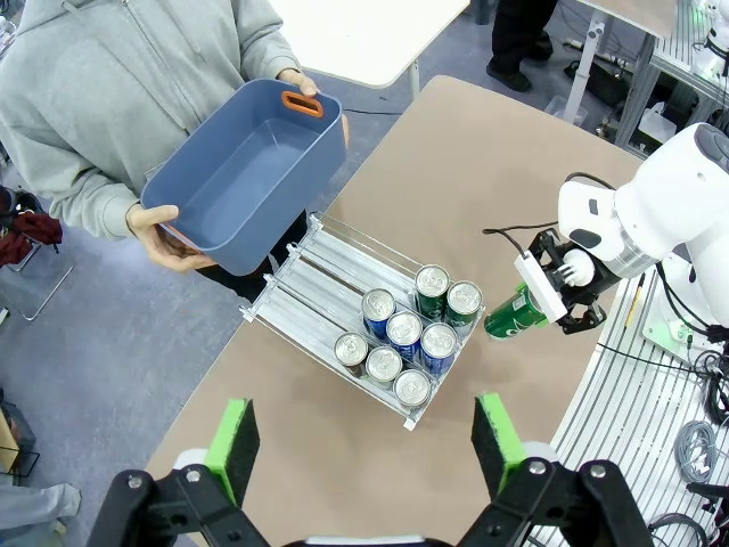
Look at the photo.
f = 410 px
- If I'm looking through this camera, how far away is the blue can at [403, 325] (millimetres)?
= 578
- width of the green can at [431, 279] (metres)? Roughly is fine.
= 0.04
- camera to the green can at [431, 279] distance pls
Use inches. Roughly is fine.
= 24
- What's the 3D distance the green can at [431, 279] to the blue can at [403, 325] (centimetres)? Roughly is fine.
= 8
